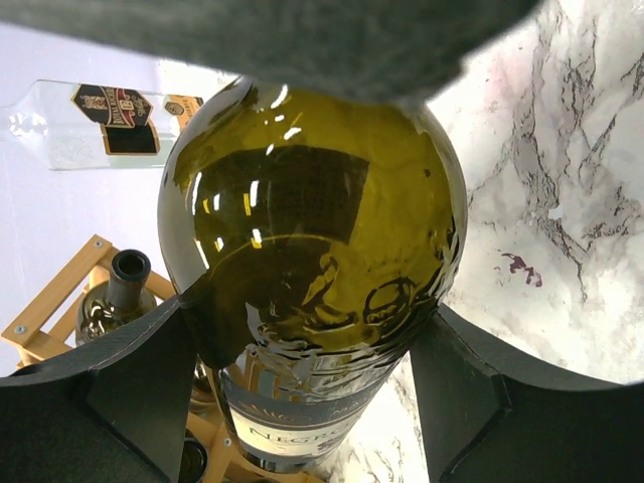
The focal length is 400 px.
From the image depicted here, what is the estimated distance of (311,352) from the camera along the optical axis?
0.081 m

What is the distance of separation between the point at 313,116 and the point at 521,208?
17.6 cm

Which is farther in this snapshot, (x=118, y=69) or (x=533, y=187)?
(x=118, y=69)

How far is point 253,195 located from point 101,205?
0.690 m

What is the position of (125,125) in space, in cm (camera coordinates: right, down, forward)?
(-19.0, -11.5, 37.2)

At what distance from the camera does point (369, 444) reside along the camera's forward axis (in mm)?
336

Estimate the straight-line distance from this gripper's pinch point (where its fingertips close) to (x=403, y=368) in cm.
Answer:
17.3

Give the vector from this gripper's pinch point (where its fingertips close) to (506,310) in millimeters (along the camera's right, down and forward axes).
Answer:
(109, 17, 72)

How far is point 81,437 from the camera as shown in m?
0.069

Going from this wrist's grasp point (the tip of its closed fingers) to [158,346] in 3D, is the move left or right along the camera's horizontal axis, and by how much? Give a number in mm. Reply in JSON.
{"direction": "left", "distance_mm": 36}

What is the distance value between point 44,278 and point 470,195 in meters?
0.650

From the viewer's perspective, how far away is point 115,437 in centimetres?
8.1

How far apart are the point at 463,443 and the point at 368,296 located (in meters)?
0.041

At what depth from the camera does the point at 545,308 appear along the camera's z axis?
0.667ft

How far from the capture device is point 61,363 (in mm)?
78

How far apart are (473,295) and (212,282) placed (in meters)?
0.198

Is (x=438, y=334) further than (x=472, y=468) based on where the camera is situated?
Yes

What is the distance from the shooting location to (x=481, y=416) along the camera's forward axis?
75 mm

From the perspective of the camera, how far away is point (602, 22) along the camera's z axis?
0.553 ft

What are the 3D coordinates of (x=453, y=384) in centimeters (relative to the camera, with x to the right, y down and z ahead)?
(3.0, 3.2, 9.1)

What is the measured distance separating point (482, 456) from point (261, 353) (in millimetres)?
48

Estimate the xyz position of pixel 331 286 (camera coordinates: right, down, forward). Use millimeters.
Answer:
(1, 7, 71)

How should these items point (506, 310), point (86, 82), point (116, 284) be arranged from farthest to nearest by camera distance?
1. point (86, 82)
2. point (116, 284)
3. point (506, 310)

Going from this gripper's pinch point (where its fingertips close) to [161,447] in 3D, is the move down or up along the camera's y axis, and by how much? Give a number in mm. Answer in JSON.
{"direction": "down", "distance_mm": 34}

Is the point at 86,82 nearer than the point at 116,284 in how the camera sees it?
No

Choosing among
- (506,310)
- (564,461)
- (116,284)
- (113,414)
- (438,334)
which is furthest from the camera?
(116,284)

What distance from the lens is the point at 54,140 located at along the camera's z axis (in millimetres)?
350
